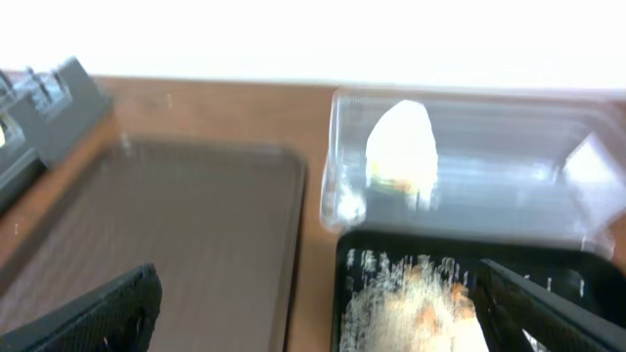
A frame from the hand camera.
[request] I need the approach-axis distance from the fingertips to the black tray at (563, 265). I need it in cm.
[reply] ~19.1 cm.
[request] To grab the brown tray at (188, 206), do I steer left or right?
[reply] Left.
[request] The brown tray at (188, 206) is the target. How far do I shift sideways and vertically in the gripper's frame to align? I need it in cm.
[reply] Left 15.1 cm / down 12.6 cm.
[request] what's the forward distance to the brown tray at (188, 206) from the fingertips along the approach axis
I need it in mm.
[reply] ~265 mm.
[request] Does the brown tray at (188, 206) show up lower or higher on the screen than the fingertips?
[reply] Higher.
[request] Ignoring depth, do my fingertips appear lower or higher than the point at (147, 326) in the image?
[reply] Higher.
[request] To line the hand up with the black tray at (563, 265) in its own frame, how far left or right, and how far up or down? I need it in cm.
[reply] Right 26.6 cm / down 15.3 cm.
